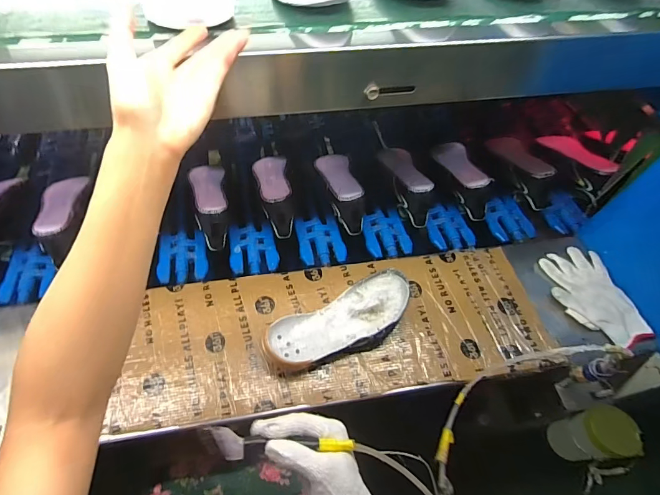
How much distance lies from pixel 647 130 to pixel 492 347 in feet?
1.553

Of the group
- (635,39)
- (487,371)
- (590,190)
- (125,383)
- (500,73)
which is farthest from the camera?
(500,73)

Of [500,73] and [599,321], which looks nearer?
[599,321]

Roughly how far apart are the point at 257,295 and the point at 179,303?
0.435ft

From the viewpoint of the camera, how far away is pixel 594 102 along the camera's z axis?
31.77 inches

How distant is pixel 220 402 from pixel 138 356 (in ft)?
0.488

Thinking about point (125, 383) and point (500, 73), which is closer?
point (125, 383)

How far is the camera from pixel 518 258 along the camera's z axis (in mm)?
764

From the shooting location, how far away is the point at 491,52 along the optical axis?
0.967 metres

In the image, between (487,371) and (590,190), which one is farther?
(590,190)

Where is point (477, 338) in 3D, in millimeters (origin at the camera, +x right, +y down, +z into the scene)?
(241, 151, 649)

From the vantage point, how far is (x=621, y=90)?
750 millimetres

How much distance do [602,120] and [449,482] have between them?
2.421 ft

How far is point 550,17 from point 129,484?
969 millimetres

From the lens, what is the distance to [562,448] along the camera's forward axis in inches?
27.56

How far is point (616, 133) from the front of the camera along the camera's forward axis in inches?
30.70

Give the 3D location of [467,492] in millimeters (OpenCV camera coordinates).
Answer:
(406, 736, 1172)

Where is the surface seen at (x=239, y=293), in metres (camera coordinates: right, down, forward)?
(-0.161, 0.080, 0.637)

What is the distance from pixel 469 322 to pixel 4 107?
1140 mm

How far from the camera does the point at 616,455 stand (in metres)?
0.618

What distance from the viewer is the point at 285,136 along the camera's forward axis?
99.4cm

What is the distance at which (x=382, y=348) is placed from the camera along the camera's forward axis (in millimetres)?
619

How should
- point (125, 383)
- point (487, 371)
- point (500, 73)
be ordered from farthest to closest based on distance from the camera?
point (500, 73) > point (487, 371) > point (125, 383)
